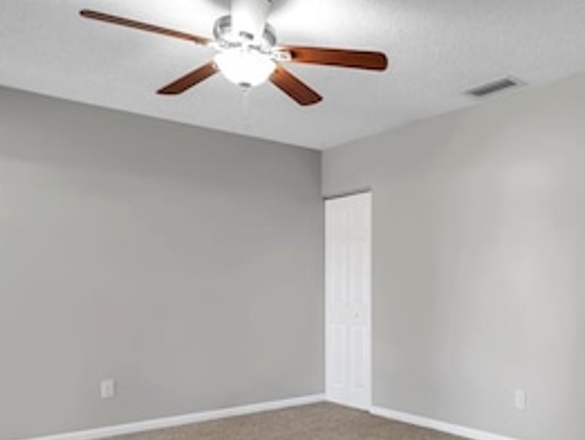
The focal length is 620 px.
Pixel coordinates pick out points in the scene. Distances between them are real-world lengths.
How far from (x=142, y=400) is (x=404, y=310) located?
221cm

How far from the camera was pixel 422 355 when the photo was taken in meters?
4.93

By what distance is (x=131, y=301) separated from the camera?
5187 mm

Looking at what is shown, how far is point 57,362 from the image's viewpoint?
4857 millimetres

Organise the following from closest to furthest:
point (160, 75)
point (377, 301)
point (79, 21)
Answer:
point (79, 21) → point (160, 75) → point (377, 301)

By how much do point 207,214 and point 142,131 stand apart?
817 mm

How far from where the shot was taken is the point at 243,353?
18.6 ft

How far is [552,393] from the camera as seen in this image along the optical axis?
379cm

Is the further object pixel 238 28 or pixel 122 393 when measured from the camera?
pixel 122 393

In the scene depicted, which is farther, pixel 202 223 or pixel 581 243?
pixel 202 223

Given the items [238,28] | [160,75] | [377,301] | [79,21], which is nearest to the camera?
[238,28]

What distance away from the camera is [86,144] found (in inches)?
203

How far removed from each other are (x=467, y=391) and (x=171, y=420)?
243 cm

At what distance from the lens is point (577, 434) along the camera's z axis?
3597 millimetres

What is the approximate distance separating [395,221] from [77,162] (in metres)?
2.47

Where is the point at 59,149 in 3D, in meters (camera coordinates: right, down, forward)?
(-1.63, -0.48, 5.05)

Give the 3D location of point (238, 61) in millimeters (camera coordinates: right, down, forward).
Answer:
(-210, -694, 3008)

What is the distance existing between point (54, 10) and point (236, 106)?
5.52ft

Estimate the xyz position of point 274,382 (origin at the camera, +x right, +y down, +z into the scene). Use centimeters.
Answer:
(-14, 152, 580)

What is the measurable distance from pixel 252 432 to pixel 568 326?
2.55 meters

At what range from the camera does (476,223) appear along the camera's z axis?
452cm

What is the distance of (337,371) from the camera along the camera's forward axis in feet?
19.5

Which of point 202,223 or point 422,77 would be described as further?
point 202,223
